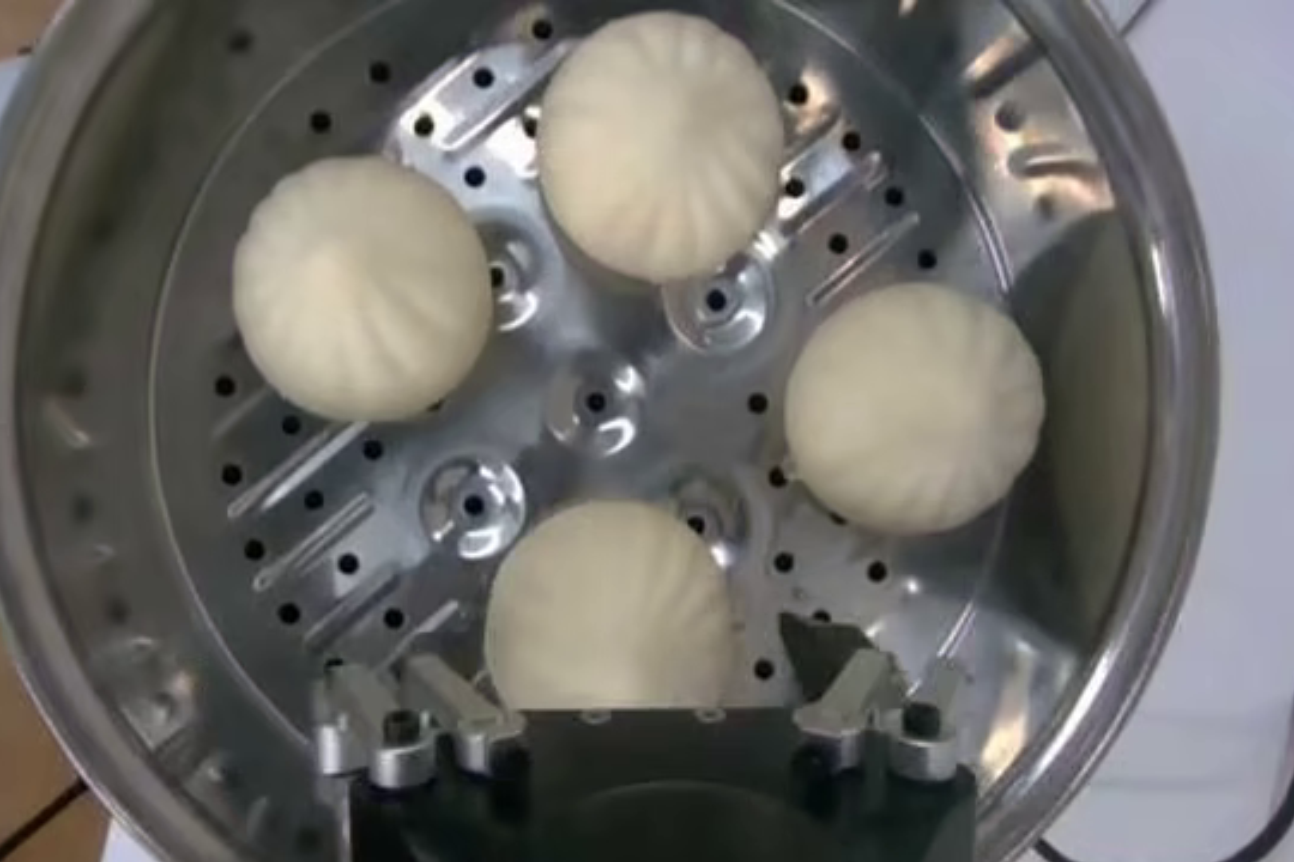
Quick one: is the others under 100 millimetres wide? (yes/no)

yes

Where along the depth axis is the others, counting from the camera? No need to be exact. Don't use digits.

two hundred eight millimetres

